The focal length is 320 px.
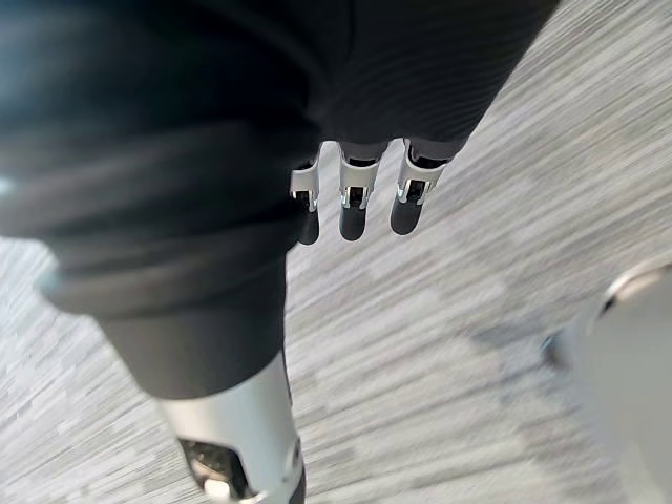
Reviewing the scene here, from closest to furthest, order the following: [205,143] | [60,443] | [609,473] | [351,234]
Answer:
[205,143], [351,234], [609,473], [60,443]

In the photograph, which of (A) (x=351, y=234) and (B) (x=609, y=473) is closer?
(A) (x=351, y=234)

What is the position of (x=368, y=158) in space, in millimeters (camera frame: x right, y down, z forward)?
(16, -43, 128)

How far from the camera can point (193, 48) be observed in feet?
0.121

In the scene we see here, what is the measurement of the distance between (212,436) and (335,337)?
0.563 meters

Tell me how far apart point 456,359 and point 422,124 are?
1.622 ft

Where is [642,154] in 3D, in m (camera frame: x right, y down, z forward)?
(0.423, -0.149, 0.422)

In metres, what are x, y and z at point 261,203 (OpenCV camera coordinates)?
(-0.010, -0.009, 0.048)

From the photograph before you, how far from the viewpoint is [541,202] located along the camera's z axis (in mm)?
471

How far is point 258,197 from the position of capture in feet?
0.155

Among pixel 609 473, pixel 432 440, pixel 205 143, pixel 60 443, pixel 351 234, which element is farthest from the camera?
pixel 60 443

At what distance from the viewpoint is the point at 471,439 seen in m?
0.483

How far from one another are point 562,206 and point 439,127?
0.486 m

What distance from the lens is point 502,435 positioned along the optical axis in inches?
18.20

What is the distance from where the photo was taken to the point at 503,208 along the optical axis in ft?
1.618

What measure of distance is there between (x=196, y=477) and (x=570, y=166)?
57.4 centimetres

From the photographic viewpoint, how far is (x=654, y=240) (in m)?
0.407

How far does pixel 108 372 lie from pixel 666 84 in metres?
1.393

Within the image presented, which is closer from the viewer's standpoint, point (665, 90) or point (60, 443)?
point (665, 90)

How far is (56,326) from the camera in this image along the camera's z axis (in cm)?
118.7

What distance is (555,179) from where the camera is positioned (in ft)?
1.527

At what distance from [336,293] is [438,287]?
0.191m

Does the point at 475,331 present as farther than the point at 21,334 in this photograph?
No
